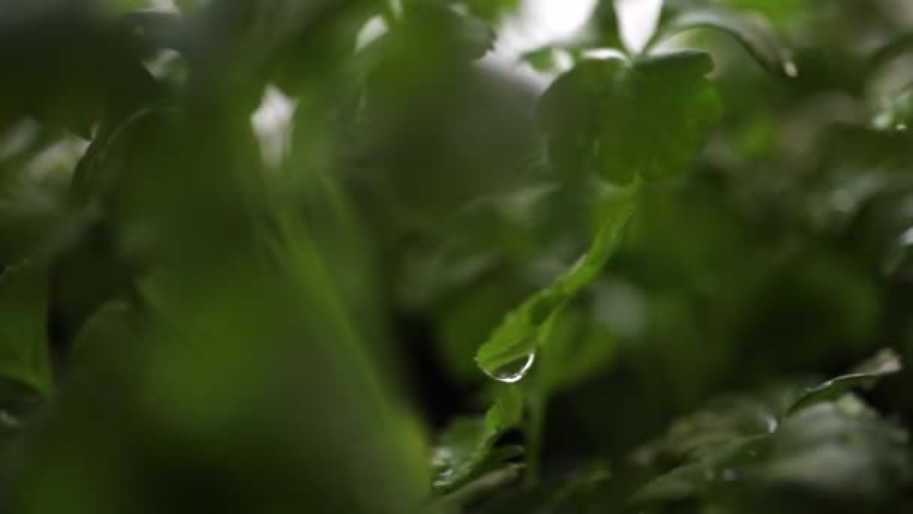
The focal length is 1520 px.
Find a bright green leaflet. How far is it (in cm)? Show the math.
Pixel: (557, 293)
Edges: (487, 368), (638, 181)
Size in the image = √((638 − 487)² + (368 − 181)²) = 240 px
Real size ≈ 1.8 cm
Depth = focal length × real size ÷ size in the image = 1520 × 1.8 ÷ 240 = 11.4 cm
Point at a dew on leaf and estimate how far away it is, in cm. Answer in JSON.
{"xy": [512, 370], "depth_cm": 11.8}
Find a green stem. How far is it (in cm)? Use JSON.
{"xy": [533, 439], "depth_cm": 13.5}
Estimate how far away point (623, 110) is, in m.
0.125
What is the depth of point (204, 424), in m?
0.099
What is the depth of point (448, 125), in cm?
14.2
